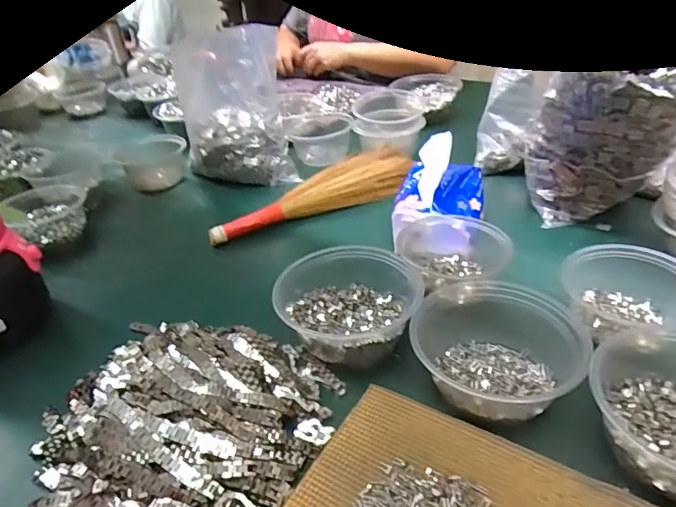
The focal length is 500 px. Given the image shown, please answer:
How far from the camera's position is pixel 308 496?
13.82 inches

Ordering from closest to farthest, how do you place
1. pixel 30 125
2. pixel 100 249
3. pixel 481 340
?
pixel 481 340
pixel 100 249
pixel 30 125

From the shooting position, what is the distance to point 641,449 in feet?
1.083

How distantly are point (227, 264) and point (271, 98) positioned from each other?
0.279m

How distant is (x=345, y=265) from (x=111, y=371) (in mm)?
238

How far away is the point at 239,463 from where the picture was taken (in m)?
0.351

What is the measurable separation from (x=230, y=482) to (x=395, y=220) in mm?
338

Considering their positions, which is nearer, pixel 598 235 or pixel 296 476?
pixel 296 476

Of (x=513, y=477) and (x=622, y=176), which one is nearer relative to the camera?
(x=513, y=477)

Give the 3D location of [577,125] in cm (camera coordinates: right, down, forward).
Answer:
(27.2, -14.5, 56.2)

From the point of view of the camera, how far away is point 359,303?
0.508 metres

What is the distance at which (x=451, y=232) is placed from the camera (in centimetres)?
56.2

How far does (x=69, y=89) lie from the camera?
1.074 metres

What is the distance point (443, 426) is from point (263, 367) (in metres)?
0.154

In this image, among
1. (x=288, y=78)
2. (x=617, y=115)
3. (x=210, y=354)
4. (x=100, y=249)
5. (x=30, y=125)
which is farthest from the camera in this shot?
(x=288, y=78)

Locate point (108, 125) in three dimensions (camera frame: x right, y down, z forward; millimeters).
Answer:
(-484, -270, 1045)

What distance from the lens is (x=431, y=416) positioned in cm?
39.1

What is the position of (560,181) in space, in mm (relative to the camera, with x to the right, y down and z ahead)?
(274, -88, 608)

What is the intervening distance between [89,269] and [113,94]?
0.562m

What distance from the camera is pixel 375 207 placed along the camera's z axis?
2.294 feet

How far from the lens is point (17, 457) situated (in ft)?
1.317

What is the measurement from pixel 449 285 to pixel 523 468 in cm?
18.9

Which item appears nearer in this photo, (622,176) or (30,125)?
(622,176)
